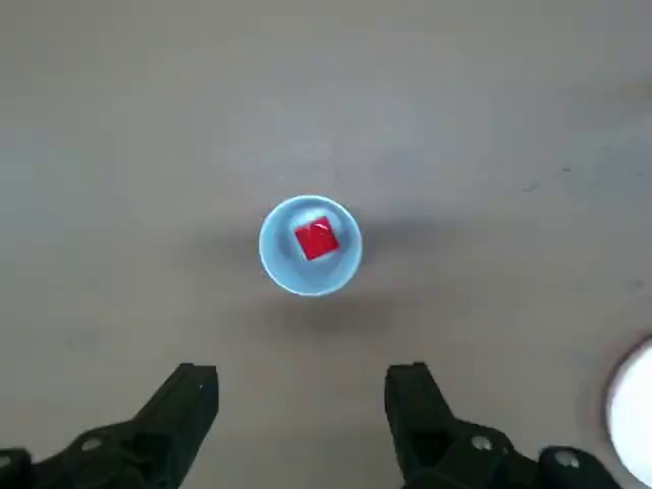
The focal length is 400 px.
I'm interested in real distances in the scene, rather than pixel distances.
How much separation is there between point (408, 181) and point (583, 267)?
0.628 ft

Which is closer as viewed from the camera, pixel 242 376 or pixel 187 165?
pixel 187 165

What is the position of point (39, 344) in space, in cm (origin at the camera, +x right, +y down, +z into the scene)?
(-29.7, 9.8, 39.9)

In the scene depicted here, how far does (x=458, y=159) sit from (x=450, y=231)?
0.223 feet

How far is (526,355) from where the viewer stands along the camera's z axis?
394mm

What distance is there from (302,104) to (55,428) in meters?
0.42

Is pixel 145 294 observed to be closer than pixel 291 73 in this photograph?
No

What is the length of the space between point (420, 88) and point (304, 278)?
20.2cm

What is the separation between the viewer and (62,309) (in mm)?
393

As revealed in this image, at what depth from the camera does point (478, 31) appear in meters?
0.35

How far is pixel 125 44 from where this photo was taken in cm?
35.4

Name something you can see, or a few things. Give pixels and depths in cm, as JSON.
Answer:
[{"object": "red block", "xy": [317, 239], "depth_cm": 33.7}]

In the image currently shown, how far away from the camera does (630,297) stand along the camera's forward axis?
38.4 centimetres

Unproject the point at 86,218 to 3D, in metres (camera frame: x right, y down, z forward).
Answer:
(-0.236, -0.029, 0.379)

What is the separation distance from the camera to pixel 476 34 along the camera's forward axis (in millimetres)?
350

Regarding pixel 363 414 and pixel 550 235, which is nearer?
pixel 550 235

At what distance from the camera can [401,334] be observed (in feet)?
1.29

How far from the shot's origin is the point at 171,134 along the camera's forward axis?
0.37m
